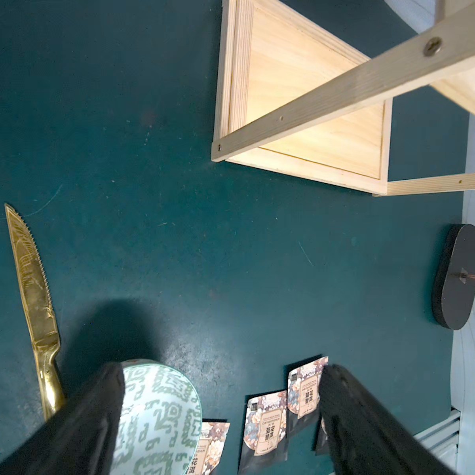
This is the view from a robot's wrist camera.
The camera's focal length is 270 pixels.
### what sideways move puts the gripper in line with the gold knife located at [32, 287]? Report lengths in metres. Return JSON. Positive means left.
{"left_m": 0.156}

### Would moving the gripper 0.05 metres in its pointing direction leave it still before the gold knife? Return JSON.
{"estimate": true}

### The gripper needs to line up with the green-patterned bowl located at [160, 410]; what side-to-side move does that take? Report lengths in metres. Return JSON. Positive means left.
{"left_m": 0.060}

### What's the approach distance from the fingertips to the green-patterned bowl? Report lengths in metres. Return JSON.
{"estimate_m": 0.093}

